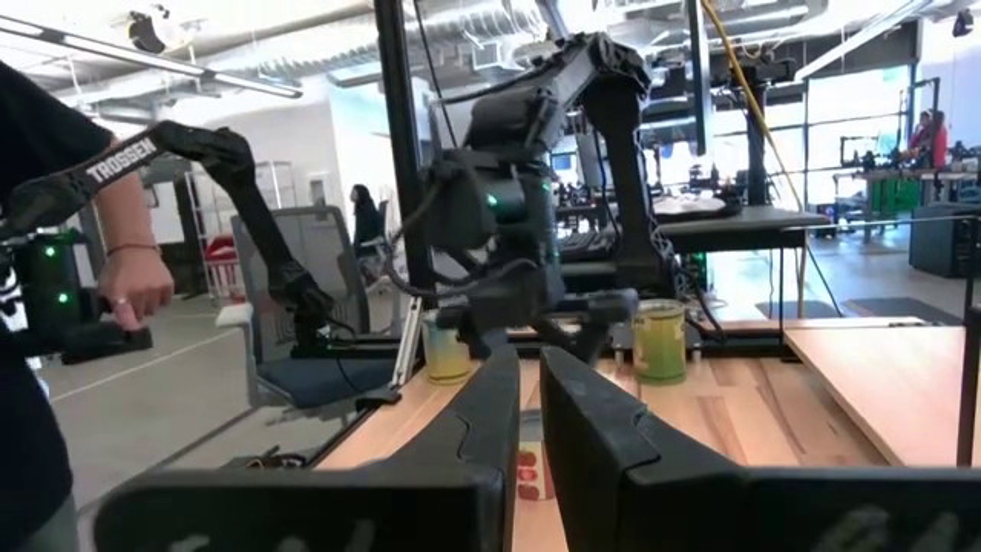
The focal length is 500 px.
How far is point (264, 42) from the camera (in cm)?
386.0
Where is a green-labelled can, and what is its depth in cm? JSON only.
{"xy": [659, 319], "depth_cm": 62.4}
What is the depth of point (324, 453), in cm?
55.7
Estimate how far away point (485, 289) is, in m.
0.40
